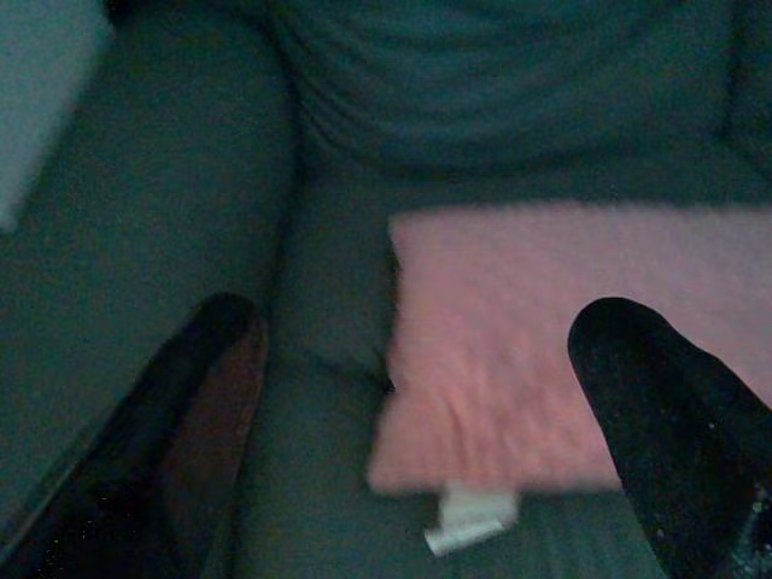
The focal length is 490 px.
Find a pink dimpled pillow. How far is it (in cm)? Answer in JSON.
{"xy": [486, 410], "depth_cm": 30.5}
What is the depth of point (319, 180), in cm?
53.5
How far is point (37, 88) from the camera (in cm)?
38.5
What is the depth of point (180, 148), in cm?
39.1
